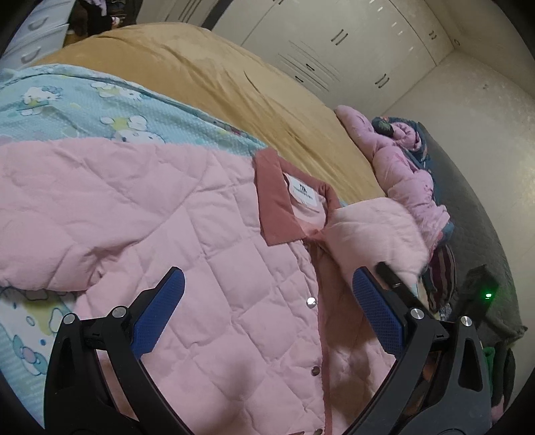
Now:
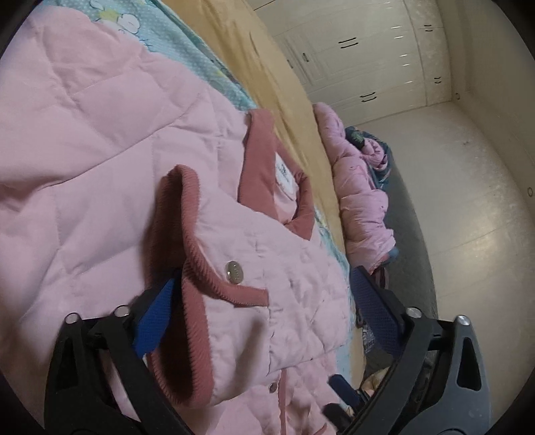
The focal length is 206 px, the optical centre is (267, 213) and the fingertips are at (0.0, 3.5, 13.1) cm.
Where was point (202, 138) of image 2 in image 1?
[219, 192]
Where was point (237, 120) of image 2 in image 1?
[244, 167]
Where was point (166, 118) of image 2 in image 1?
[188, 188]
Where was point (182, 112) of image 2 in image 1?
[199, 180]
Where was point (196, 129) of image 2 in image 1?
[212, 187]
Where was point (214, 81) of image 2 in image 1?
[221, 140]
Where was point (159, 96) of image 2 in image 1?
[179, 175]
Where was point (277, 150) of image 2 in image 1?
[292, 174]
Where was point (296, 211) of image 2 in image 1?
[326, 219]
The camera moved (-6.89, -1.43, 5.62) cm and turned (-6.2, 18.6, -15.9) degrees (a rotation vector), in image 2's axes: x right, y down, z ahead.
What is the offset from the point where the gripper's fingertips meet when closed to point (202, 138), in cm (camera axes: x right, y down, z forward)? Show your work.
In image 1: (219, 192)
Lens distortion: too large to triangulate
Estimated depth: about 16.6 cm
Right of the camera: about -5.6 cm
Down from the camera: about -6.6 cm
Offset = (right, down, depth) - fingertips = (-5.6, -6.6, 16.6) - (0.0, 3.5, 13.1) = (-5.6, -10.1, 3.5) cm
Between the fingers? no
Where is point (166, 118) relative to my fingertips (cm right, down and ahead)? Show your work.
In image 1: (188, 188)
Lens distortion: too large to triangulate
Estimated depth: about 12.8 cm
Right of the camera: about -7.5 cm
Down from the camera: about -7.1 cm
Offset = (right, down, depth) - fingertips = (-7.5, -7.1, 12.8) - (0.0, 3.5, 13.1) = (-7.5, -10.6, -0.3) cm
Between the fingers? no
